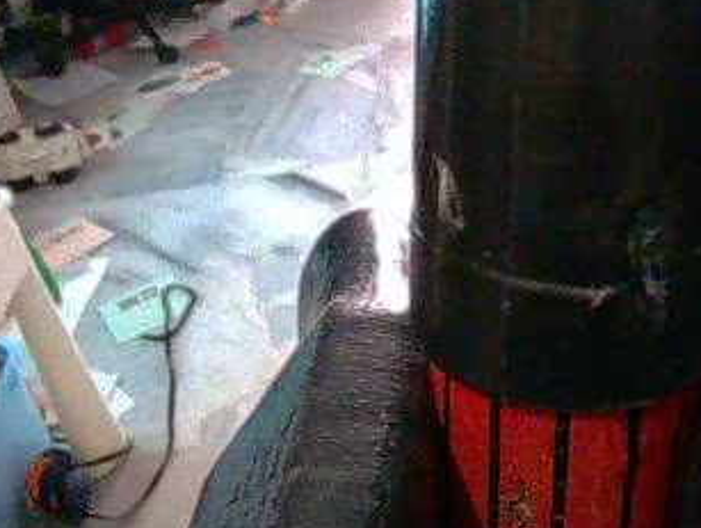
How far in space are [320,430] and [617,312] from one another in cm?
2.2

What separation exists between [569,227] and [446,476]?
23mm

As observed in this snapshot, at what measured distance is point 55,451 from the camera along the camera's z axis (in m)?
1.22

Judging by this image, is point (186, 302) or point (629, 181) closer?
point (629, 181)

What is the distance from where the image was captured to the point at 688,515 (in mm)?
68

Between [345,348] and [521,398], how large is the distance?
0.048ft

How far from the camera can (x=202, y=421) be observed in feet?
4.24

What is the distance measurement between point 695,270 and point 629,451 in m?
0.01

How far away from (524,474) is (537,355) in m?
0.01

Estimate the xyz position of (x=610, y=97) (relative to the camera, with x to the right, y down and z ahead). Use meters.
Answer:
(0.016, -0.010, 0.055)

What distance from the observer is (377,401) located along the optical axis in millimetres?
67

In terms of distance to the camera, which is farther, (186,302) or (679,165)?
(186,302)

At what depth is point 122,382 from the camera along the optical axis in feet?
4.58

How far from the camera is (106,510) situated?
1205 mm

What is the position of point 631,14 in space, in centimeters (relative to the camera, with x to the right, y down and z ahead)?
(1.7, -1.5, 5.5)

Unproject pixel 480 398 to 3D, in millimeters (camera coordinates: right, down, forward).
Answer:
(9, 9, 65)

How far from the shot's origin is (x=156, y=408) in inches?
52.65

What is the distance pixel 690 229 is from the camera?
0.06m

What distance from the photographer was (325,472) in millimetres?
62
